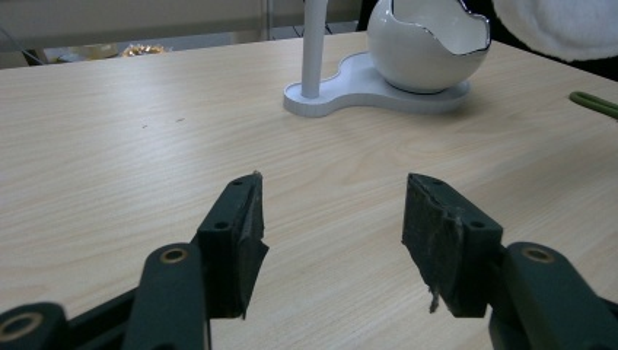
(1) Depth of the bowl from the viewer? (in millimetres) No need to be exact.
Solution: 306 mm.
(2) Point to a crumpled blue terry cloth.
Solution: Not in the image.
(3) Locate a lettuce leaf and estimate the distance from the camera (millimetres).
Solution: Not in this picture.
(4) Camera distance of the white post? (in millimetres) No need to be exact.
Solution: 304 mm.
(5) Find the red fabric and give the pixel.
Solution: Not in frame.
